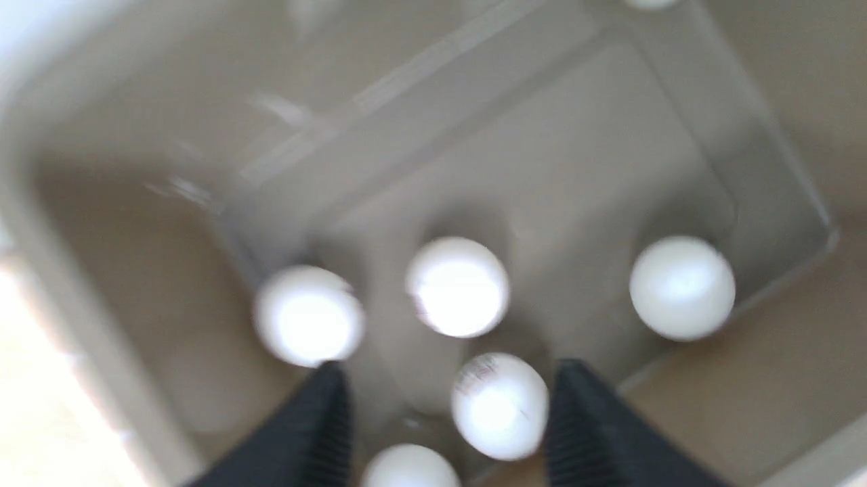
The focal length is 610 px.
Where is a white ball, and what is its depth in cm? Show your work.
Pixel: (681, 281)
Endpoints: (682, 237), (682, 340)
Size in the image = 340 − 237 = 103 px
Actual size ≈ 4.6 cm
Depth = focal length × actual size / size in the image = 610 × 4.6 / 103 = 27.2 cm
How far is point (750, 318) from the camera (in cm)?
28.5
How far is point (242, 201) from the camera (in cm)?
27.5
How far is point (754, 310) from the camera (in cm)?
28.6
